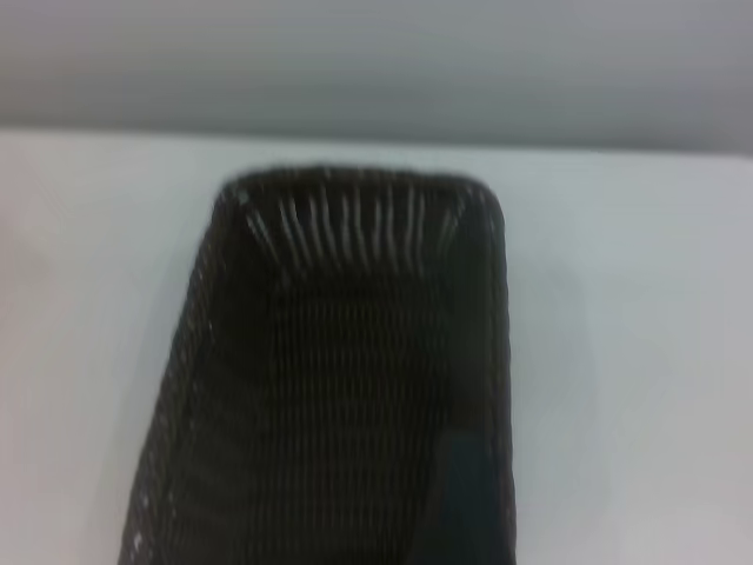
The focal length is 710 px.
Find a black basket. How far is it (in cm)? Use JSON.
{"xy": [341, 346], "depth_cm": 52.0}
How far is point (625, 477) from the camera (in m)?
0.482
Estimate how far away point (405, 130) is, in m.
0.718
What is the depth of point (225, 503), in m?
0.439
